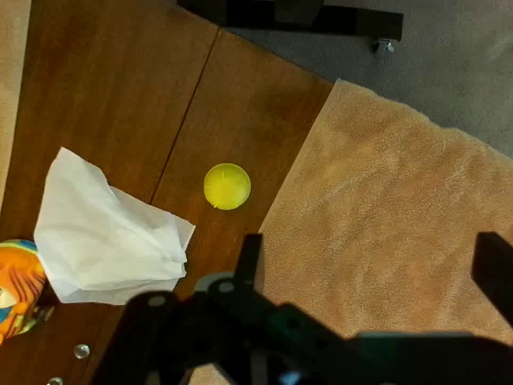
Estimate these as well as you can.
Looking at the paper towel located at (113, 241), how wide is it?
Options: 0.293 m | 0.192 m
0.192 m
Calculate the distance from the paper towel located at (113, 241) to the orange toy located at (3, 289).
Options: 0.067 m | 0.125 m
0.125 m
How far back from the lens is the paper towel located at (113, 241)?
Options: 0.792 m | 0.499 m
0.499 m
distance camera the orange toy located at (3, 289)
Options: 0.454 m | 0.963 m
0.454 m
